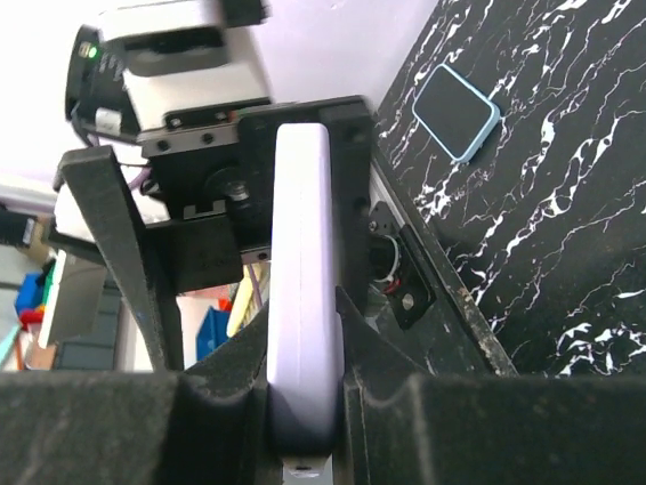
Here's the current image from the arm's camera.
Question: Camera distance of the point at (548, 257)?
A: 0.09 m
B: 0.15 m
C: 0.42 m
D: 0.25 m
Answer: C: 0.42 m

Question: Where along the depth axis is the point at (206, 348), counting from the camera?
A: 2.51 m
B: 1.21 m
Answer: A: 2.51 m

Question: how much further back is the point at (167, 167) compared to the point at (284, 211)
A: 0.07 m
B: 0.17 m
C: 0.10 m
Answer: C: 0.10 m

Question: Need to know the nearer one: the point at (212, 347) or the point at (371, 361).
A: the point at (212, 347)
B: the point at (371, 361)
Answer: B: the point at (371, 361)

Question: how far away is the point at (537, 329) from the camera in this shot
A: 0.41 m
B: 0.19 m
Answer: A: 0.41 m

